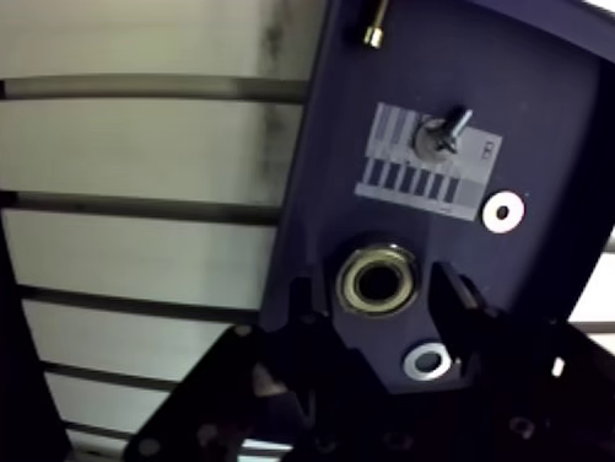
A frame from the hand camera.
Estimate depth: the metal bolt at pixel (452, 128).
The range from the camera to the metal bolt at pixel (452, 128) is 156 millimeters.
